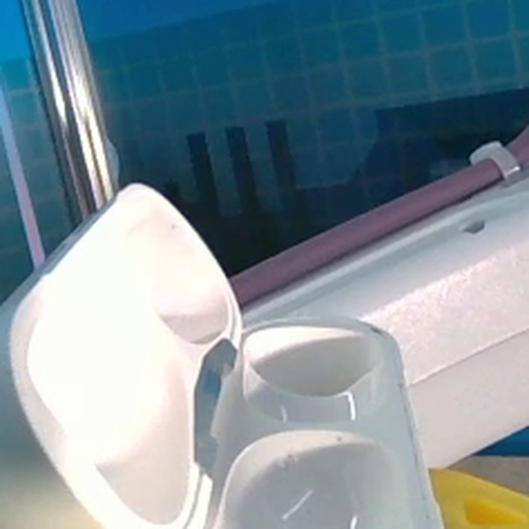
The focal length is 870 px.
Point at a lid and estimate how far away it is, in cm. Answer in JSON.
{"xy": [101, 360], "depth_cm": 7.6}
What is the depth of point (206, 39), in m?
0.816
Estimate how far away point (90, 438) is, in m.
0.069
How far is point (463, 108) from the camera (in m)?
0.738
